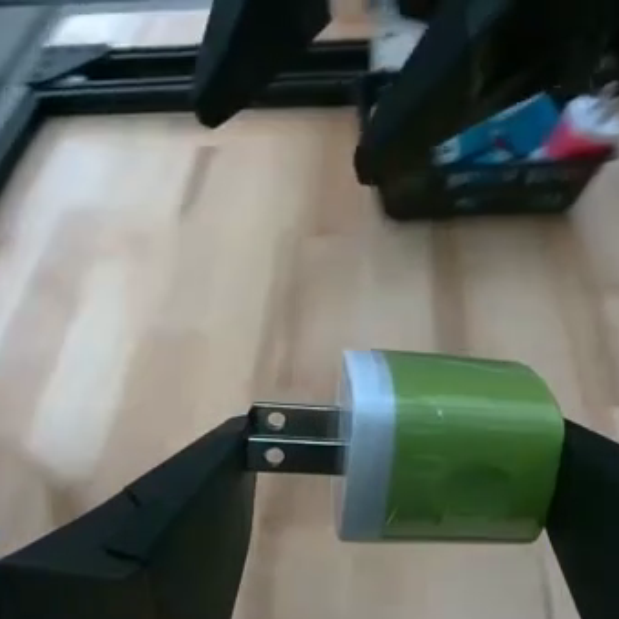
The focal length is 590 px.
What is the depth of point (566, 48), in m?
0.153
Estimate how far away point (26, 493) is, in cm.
26.0
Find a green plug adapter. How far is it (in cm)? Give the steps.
Position in the image: (451, 448)
Edge pixels: (450, 541), (454, 357)
Span in the image = √((454 − 450)² + (541 − 357)²) = 184 px
Real span ≈ 2.9 cm
Distance from the camera = focal length × real span / span in the image = 590 × 2.9 / 184 = 9.3 cm
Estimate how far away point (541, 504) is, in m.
0.090
